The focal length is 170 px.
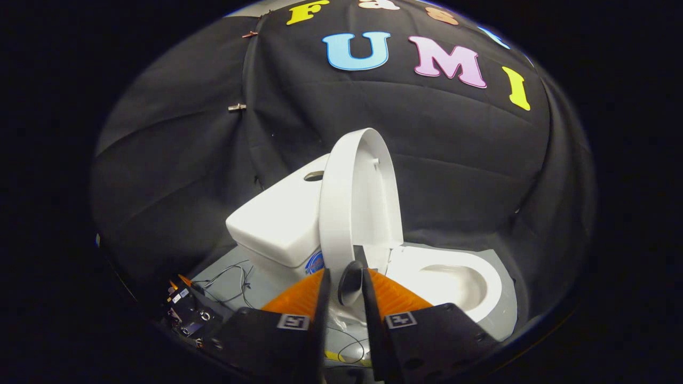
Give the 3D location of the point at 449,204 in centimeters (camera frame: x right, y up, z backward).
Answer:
(56.1, -3.4, -83.7)

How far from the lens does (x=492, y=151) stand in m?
0.59

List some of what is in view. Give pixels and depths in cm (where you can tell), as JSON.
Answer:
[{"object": "white seat", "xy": [480, 277], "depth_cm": 37.7}, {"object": "dark round knob", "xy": [349, 282]}, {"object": "white toilet lid", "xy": [358, 197]}, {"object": "tank", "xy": [277, 218], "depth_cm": 19.9}, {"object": "bowl", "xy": [453, 280], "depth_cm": 45.9}, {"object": "oval flush button", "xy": [314, 175], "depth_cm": 32.8}]

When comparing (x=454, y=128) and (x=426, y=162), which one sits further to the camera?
(x=426, y=162)

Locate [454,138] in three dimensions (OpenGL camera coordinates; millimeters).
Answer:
(488, 314, -636)

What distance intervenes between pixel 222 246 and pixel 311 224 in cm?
122.5

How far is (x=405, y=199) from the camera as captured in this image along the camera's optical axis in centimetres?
90.1

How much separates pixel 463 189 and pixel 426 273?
55.9 cm

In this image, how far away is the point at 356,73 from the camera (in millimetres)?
584

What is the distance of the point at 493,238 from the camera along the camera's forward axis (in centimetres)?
86.1

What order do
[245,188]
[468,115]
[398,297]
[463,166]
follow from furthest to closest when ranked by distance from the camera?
[245,188]
[463,166]
[468,115]
[398,297]

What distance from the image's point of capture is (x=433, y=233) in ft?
3.18

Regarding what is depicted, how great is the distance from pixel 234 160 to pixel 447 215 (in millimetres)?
1295

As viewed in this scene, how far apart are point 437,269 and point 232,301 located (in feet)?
3.49

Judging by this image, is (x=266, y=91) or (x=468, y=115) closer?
(x=468, y=115)

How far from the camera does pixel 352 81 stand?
0.61 meters

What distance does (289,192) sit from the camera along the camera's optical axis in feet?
0.86

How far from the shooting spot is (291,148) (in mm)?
908
